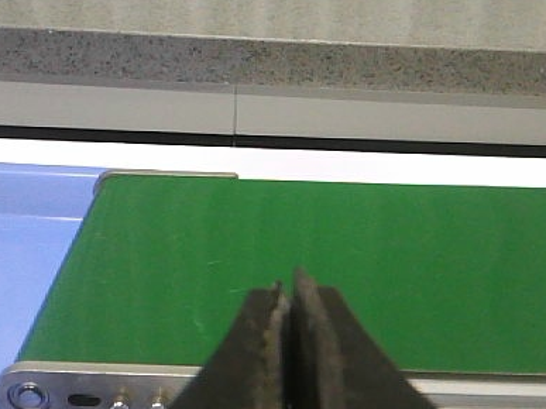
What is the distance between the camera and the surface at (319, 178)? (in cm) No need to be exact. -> Around 54 centimeters
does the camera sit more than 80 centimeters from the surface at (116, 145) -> No
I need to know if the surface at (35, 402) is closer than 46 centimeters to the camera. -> Yes
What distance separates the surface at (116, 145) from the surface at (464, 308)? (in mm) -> Around 364 millimeters
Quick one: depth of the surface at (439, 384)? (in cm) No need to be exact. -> Around 27 centimeters
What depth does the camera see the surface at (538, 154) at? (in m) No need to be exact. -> Around 0.59 meters
